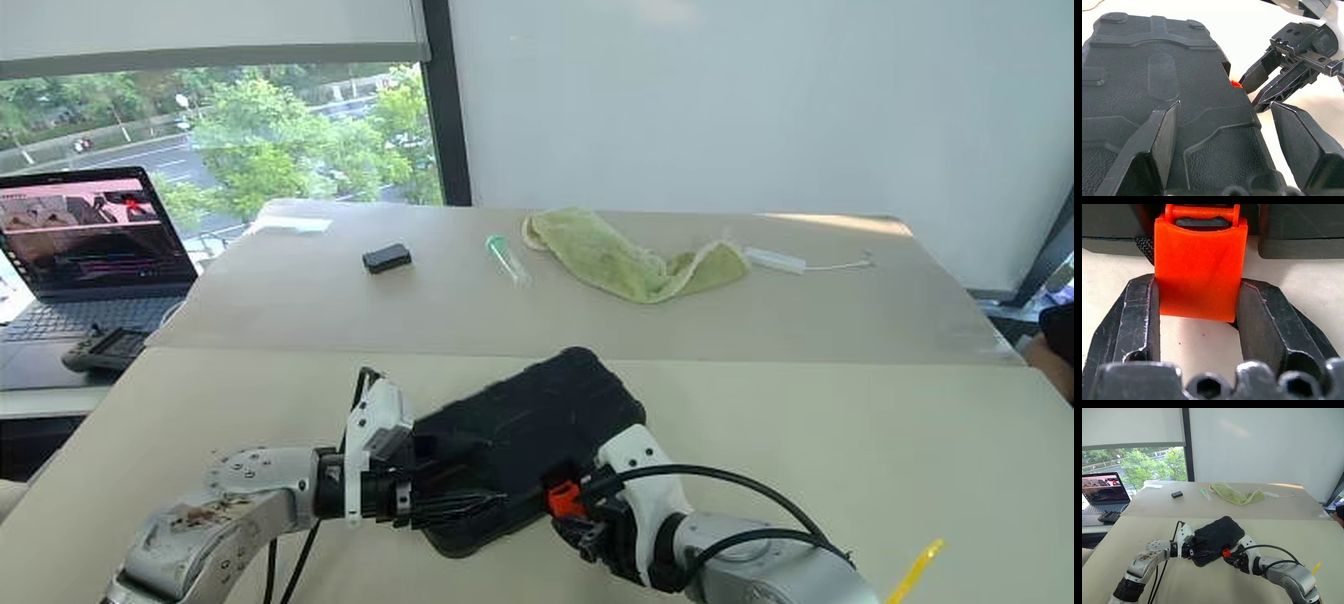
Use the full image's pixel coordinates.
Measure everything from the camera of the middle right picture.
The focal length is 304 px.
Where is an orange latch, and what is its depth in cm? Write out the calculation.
Location: (1199, 269)
Edges: (1154, 254), (1243, 265)
Span in pixels = sqrt((1243 - 1154)**2 + (265 - 254)**2) = 90 px
Physical span ~ 2.9 cm
Distance = focal length * physical span / span in pixels = 304 * 2.9 / 90 = 9.8 cm
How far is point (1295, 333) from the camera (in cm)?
6.9
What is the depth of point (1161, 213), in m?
0.100
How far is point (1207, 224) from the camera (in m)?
0.092
